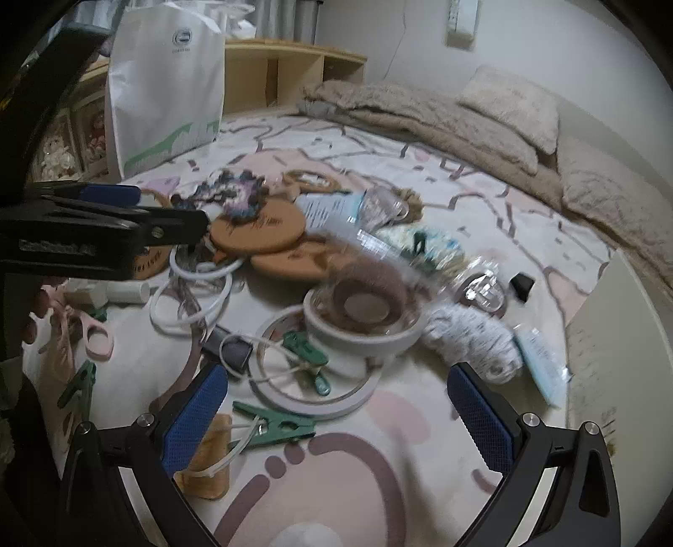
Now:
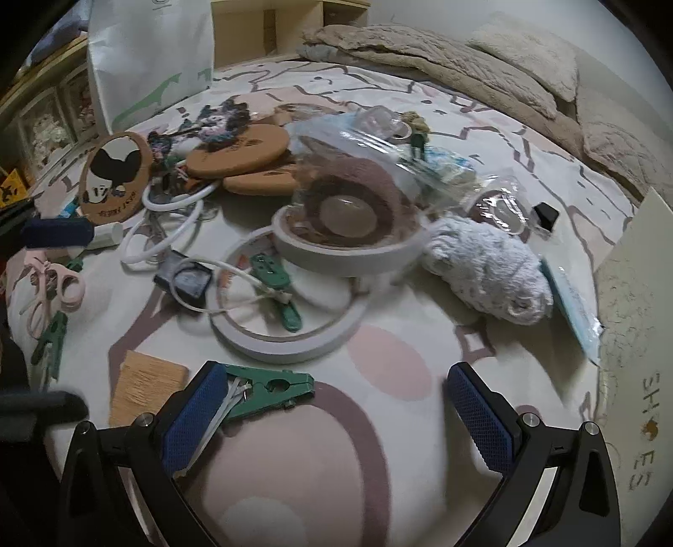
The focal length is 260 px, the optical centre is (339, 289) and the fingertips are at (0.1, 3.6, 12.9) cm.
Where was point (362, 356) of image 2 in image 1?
[378, 412]
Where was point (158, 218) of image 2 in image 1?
[186, 283]
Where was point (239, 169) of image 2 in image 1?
[264, 249]
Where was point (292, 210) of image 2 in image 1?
[318, 296]
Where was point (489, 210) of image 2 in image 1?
[474, 292]
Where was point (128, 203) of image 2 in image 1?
[153, 262]
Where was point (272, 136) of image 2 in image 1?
[291, 217]
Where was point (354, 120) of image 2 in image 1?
[361, 205]
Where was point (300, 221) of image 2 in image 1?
[322, 303]
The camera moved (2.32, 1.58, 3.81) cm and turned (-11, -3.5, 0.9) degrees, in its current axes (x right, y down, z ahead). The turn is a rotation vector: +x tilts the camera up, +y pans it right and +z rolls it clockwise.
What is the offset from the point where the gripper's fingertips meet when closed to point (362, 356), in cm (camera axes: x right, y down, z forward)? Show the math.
In image 1: (378, 412)
Lens distortion: small
Without the rotation = (378, 412) rotated by (11, 3.5, -0.9) degrees = (393, 356)
Parallax in x = 393 - 362 = 31 px
Pixels from centre = 393 - 339 = 54 px
Depth = (focal length * move right - pixels from centre * move ahead) / parallax = (260 * 2.32 - 54 * 3.81) / 31 = (603.2 - 205.74) / 31 = 397.46 / 31 = 12.8 cm
Right of the camera = (x - centre x) * depth / focal length = (362 - 339) * 12.8 / 260 = 1.1 cm
Down from the camera = (y - centre y) * depth / focal length = (356 - 289) * 12.8 / 260 = 3.3 cm
Offset = (right, down, depth) - fingertips = (1.1, 3.3, 12.8) - (0.1, 3.6, 12.9) = (1.0, -0.3, -0.1) cm
Would the fingertips close on that exact spot? yes
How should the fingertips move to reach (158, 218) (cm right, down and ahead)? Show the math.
In image 1: (186, 283)
Lens distortion: too large to triangulate
Estimated depth ≈ 16.8 cm
Right of the camera ≈ -14.7 cm
Down from the camera ≈ -5.8 cm
Offset = (right, down, depth) - fingertips = (-14.7, -5.8, 16.8) - (0.1, 3.6, 12.9) = (-14.8, -9.4, 3.9) cm
Would the fingertips close on that exact spot? no
